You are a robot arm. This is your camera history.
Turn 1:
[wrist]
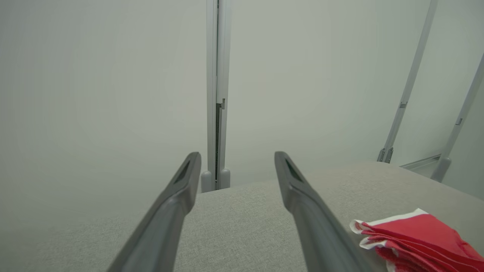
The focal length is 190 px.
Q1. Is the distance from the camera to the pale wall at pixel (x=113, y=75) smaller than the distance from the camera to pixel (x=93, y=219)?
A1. no

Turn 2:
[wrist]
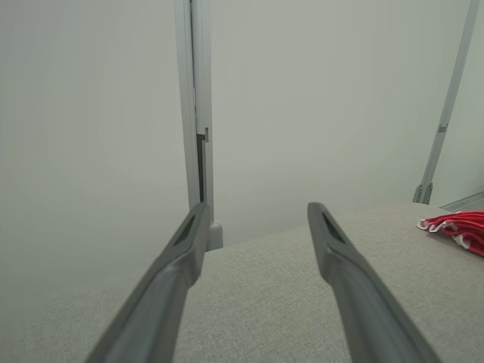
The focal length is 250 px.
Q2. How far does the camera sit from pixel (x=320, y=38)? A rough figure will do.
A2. From where the picture was taken, pixel (x=320, y=38) is about 648 millimetres away.

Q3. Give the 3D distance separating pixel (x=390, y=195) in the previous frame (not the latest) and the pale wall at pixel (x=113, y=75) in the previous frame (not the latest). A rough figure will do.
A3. From pixel (x=390, y=195) in the previous frame (not the latest) to the pale wall at pixel (x=113, y=75) in the previous frame (not the latest) it is 712 millimetres.

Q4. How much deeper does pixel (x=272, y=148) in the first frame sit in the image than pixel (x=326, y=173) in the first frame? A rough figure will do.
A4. Compared with pixel (x=326, y=173) in the first frame, pixel (x=272, y=148) in the first frame is farther from the lens by 287 millimetres.

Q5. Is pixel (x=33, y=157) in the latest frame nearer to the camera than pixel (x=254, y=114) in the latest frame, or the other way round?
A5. Of the two, pixel (x=254, y=114) in the latest frame and pixel (x=33, y=157) in the latest frame, the one nearest the camera is pixel (x=33, y=157) in the latest frame.

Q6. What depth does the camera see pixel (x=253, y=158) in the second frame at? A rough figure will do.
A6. From the lens, pixel (x=253, y=158) in the second frame is about 688 millimetres away.

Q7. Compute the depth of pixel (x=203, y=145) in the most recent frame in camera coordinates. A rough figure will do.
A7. Measured from the camera, pixel (x=203, y=145) in the most recent frame is 630 millimetres away.

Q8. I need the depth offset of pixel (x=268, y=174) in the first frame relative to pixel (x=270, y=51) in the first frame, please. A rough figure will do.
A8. The depth of pixel (x=268, y=174) in the first frame exceeds that of pixel (x=270, y=51) in the first frame by 196 millimetres.

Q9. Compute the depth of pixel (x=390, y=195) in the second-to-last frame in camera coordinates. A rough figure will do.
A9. The estimated depth of pixel (x=390, y=195) in the second-to-last frame from the camera is 379 millimetres.

